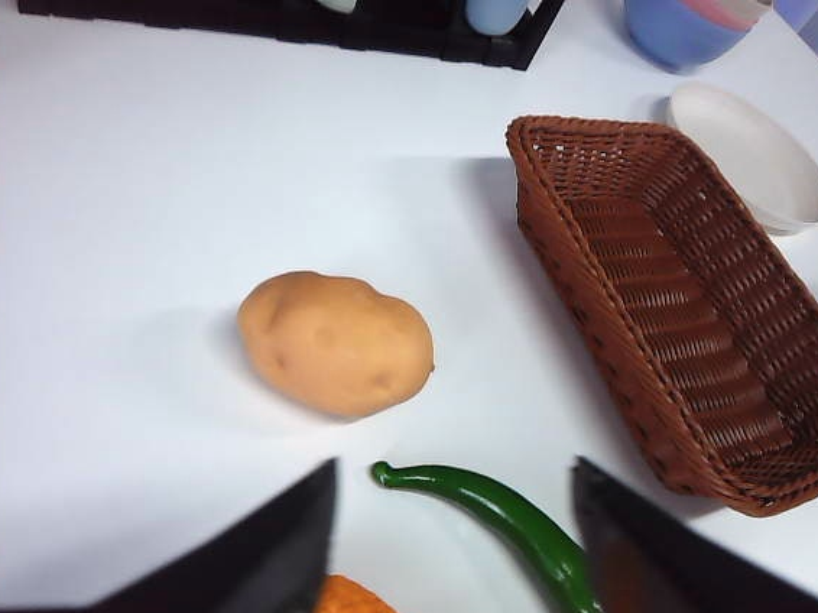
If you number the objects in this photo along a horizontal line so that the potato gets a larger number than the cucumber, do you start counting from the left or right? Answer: right
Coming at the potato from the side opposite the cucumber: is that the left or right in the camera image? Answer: left
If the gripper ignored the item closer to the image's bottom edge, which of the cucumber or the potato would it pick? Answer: the potato
